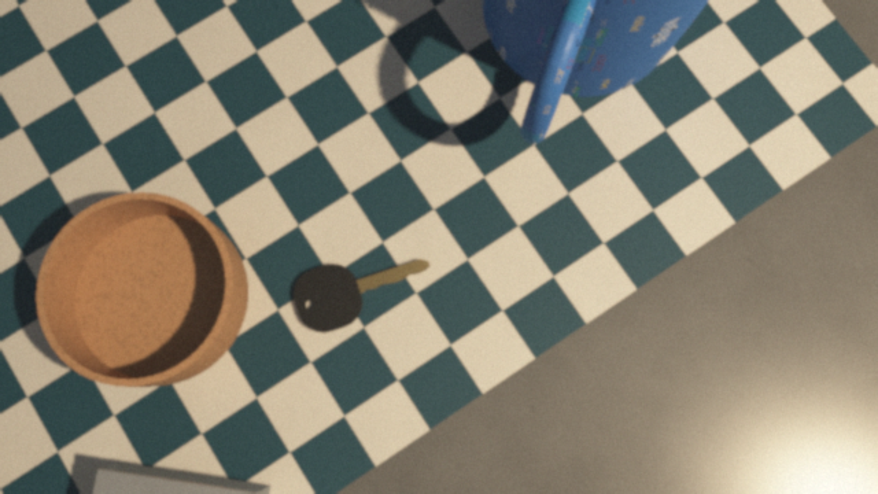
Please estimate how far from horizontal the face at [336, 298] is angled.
0°
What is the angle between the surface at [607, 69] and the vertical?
2°
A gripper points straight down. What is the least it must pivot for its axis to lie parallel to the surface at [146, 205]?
2°
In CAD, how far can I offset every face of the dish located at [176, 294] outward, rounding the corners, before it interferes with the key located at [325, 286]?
1.9 centimetres
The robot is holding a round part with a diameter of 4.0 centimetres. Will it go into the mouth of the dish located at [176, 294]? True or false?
true
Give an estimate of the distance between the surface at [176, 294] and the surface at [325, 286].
6.3 centimetres
